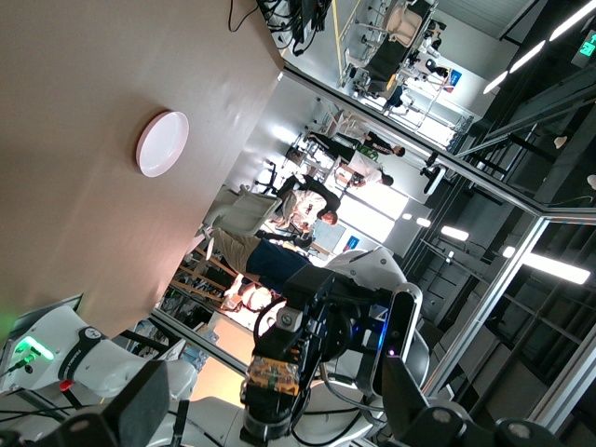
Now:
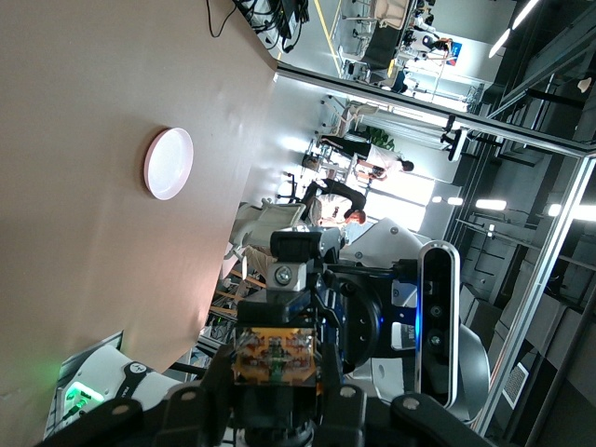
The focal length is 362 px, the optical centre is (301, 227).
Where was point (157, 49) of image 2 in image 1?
[175, 36]
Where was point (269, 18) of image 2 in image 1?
[286, 21]
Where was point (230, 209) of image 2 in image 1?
[209, 193]
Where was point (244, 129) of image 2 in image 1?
[239, 121]
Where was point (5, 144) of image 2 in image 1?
[12, 105]
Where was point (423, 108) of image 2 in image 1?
[410, 139]
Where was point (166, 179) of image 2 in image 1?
[156, 157]
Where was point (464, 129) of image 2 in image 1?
[443, 168]
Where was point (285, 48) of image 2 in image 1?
[295, 51]
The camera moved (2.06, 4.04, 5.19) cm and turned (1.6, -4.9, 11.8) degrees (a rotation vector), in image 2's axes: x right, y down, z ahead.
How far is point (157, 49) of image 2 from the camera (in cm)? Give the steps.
Same point in image 1: (175, 36)
Lens distortion: small
Without the rotation = (175, 36) rotated by (-1.6, 4.9, -11.8) degrees = (177, 79)
Disparity in y = 79 - 49 = 30 px
Pixels from centre = 79 - 227 = -148 px
Depth = (focal length * move down - pixels from centre * move ahead) / disparity = (362 * 4.04 - (-148) * 5.19) / 30 = (1462.48 - (-768.12)) / 30 = 2230.6 / 30 = 74.4 cm
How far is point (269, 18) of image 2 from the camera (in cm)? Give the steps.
Same point in image 1: (286, 21)
Lens distortion: small
Without the rotation = (286, 21) rotated by (-1.6, 4.9, -11.8) degrees = (277, 39)
Disparity in y = 39 - 18 = 21 px
Pixels from centre = 39 - 227 = -188 px
Depth = (focal length * move down - pixels from centre * move ahead) / disparity = (362 * 4.04 - (-188) * 5.19) / 21 = (1462.48 - (-975.72)) / 21 = 2438.2 / 21 = 116.1 cm
